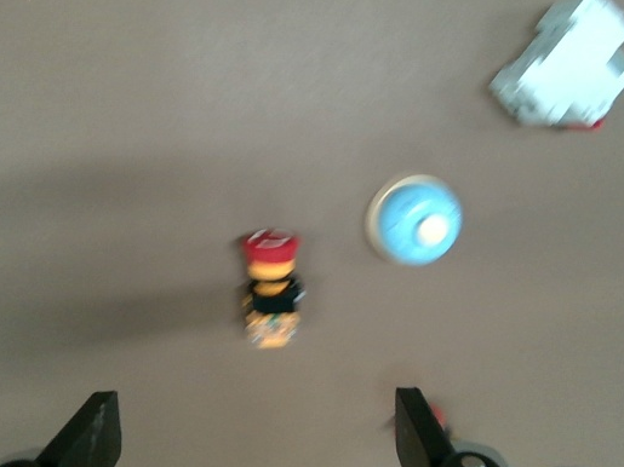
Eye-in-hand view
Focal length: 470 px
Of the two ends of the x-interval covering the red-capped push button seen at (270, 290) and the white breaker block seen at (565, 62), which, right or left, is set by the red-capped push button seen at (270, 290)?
Left
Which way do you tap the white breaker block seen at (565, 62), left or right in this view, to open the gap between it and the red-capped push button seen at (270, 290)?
Right
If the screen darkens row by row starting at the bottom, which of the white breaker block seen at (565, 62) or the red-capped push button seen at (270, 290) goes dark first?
The red-capped push button
